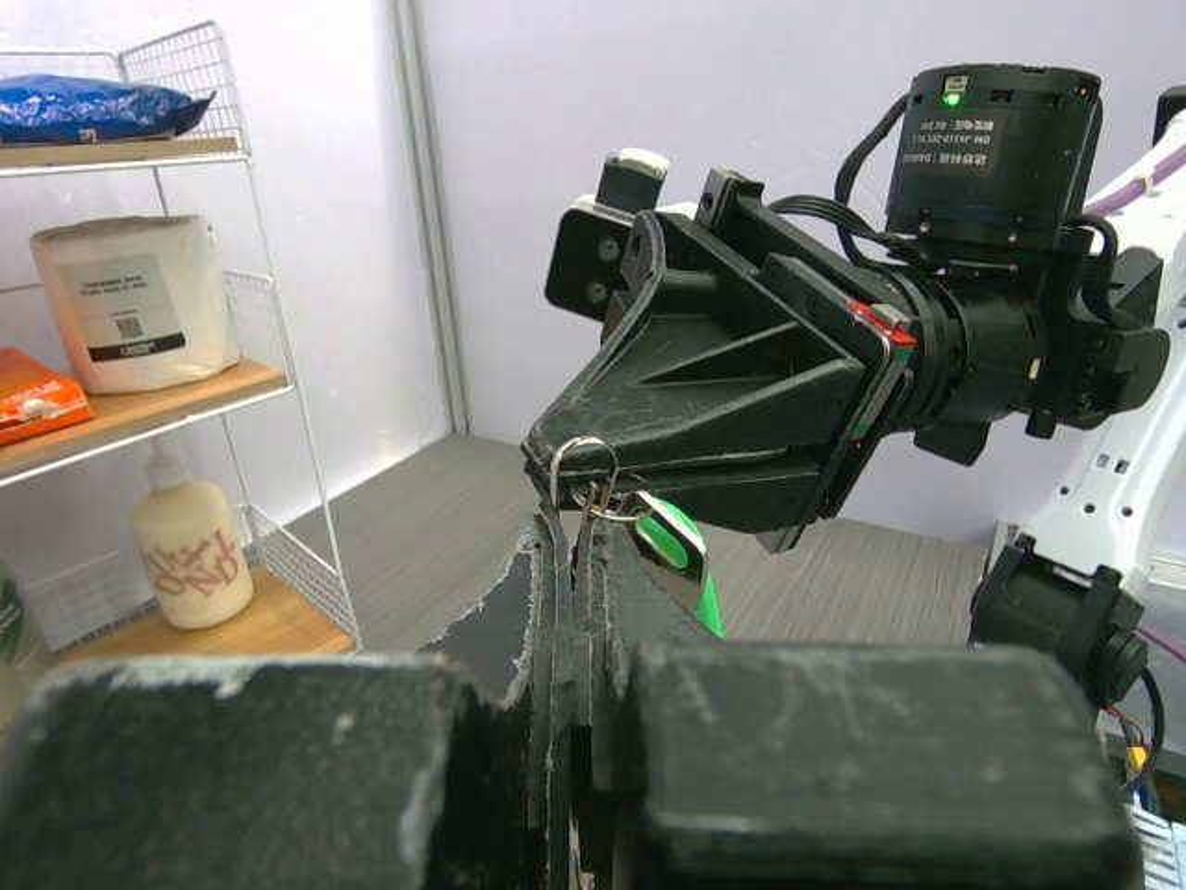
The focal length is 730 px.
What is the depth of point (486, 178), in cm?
90.6
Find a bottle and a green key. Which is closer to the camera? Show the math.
Bottle: pixel (188, 538), depth ≈ 60.8 cm
Green key: pixel (679, 547), depth ≈ 15.1 cm
Compare the depths: 15.1 < 60.8
Closer to the camera: green key
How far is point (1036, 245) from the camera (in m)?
0.231
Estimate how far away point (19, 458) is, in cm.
42.3
